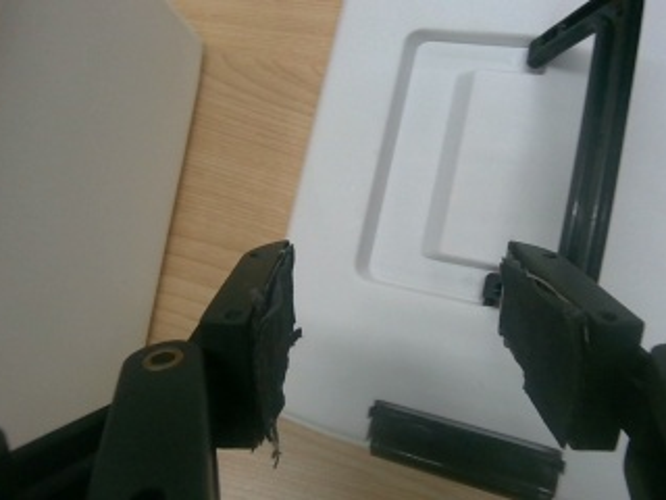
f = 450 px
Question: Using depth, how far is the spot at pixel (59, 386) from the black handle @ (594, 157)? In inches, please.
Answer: In the real scene, the spot at pixel (59, 386) and the black handle @ (594, 157) are separated by 8 inches, point to point.

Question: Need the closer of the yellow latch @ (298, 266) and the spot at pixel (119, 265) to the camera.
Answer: I don't see the yellow latch anywhere in the frame.

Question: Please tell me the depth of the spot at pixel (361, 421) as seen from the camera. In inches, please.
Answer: The range from the camera to the spot at pixel (361, 421) is 7 inches.

